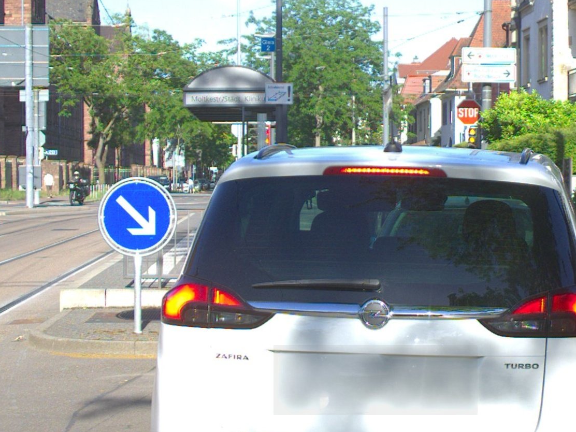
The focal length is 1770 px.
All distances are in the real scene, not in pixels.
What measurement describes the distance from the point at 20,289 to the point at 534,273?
17343 mm

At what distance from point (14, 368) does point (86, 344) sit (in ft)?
3.46

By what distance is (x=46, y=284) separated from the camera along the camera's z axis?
24.1 m

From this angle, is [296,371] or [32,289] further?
[32,289]

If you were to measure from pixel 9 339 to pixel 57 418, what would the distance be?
5.08 m

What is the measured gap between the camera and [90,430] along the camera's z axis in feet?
35.1

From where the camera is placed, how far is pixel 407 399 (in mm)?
6241

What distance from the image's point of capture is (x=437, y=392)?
638cm

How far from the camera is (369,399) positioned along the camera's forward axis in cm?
626

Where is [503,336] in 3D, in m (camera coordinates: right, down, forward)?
(0.76, 0.43, 6.28)

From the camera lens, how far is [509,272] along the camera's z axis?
6.15 m

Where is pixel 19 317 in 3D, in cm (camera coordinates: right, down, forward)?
(-278, 104, 1856)

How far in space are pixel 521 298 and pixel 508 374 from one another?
0.28 metres

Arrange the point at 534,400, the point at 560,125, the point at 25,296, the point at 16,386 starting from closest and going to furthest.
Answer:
the point at 534,400, the point at 16,386, the point at 25,296, the point at 560,125

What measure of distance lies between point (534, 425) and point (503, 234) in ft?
2.22

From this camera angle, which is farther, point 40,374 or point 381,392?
point 40,374

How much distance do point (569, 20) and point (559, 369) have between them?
61762mm

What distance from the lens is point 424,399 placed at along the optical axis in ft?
20.9

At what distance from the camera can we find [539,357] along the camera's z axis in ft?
20.4

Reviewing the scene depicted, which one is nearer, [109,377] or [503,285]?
[503,285]

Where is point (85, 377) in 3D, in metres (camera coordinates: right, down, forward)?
(-1.48, 1.18, 13.11)

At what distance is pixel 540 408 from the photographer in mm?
6250

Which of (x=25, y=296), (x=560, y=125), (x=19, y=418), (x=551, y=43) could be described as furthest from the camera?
(x=551, y=43)
